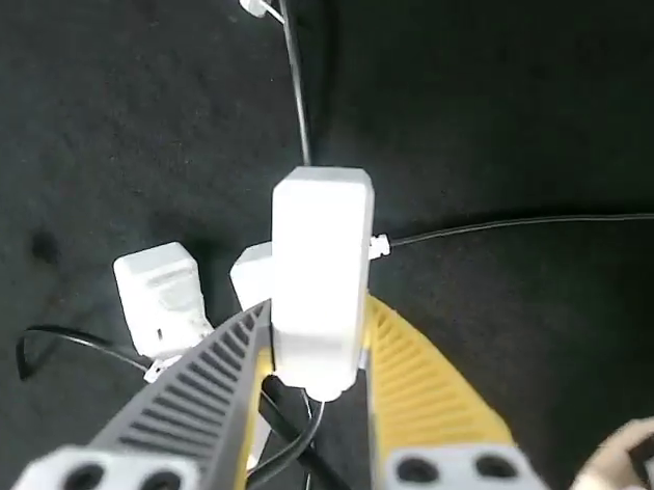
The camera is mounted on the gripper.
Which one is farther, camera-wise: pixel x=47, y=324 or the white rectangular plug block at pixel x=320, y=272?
Pixel x=47, y=324.
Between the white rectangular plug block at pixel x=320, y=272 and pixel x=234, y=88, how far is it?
113 millimeters.
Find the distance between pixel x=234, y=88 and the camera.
194 millimeters.
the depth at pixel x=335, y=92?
187 millimeters.
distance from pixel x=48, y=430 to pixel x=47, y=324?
66 millimeters.
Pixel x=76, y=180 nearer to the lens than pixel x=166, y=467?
No.
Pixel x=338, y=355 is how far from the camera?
121 millimeters.
